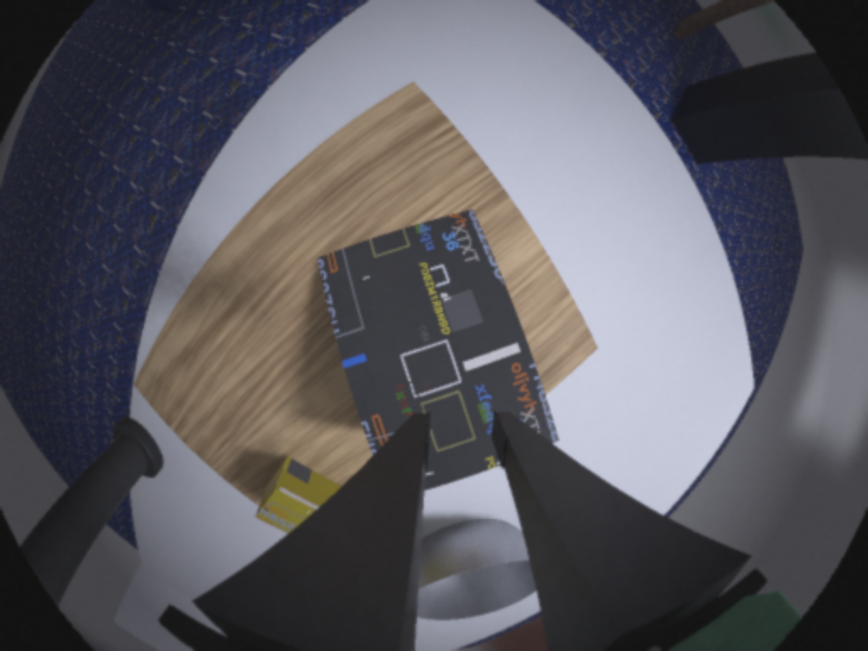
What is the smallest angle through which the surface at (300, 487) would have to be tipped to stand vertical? 0°.
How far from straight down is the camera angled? 18°.
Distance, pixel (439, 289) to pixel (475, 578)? 46.9 centimetres.
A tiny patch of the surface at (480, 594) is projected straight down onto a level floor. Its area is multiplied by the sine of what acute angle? 12°.
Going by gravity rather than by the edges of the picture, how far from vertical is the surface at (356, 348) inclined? 63°.
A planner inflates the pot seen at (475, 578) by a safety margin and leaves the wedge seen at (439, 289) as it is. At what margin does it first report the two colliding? 15.6 centimetres.
